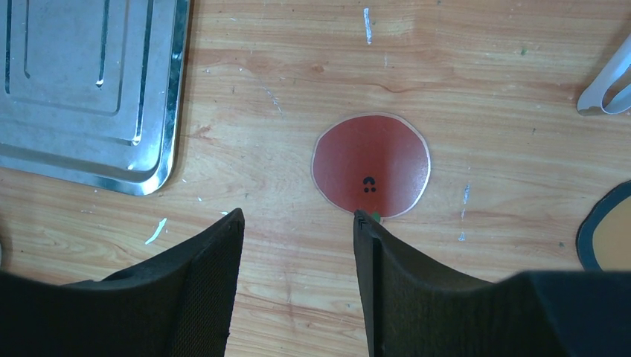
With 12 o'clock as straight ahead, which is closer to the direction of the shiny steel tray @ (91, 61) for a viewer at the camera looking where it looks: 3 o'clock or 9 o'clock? 9 o'clock.
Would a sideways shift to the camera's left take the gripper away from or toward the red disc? Away from.
